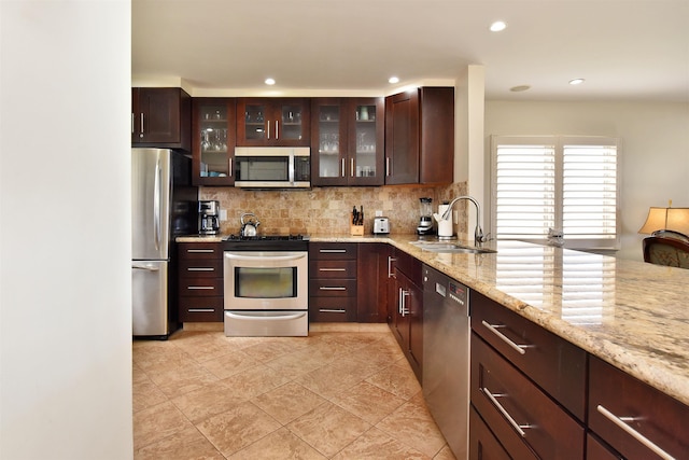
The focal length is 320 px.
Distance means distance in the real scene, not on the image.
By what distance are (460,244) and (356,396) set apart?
137 centimetres

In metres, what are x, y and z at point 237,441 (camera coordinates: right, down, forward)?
(-0.54, 1.06, 1.62)

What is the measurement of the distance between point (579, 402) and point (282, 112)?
3273mm

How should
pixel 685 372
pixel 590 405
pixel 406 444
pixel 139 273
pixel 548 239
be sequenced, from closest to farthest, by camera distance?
pixel 685 372 < pixel 590 405 < pixel 406 444 < pixel 139 273 < pixel 548 239

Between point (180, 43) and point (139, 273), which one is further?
point (139, 273)

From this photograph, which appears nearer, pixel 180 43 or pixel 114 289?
pixel 114 289

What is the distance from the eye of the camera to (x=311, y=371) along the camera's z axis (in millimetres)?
2352

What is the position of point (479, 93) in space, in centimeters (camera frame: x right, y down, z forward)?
(117, -118, 281)

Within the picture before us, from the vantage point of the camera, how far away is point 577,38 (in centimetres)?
237

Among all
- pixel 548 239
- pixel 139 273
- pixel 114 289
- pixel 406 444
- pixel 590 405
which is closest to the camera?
pixel 590 405

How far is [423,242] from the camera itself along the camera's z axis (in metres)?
2.69

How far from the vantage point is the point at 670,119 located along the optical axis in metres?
3.79

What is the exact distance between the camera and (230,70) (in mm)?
2893

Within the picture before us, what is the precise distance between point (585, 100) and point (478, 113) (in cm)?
191

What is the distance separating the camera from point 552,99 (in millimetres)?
3693

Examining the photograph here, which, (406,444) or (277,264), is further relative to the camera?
(277,264)

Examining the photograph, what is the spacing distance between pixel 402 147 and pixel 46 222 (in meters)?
2.91

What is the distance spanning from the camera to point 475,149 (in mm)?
2793

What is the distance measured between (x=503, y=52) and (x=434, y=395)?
101 inches

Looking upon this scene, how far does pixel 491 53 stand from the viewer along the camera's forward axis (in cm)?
258

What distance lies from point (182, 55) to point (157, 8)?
0.64 meters

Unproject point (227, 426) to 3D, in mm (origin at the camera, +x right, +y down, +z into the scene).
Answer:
(-626, 1050, 1736)

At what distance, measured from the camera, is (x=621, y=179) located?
3.73 meters
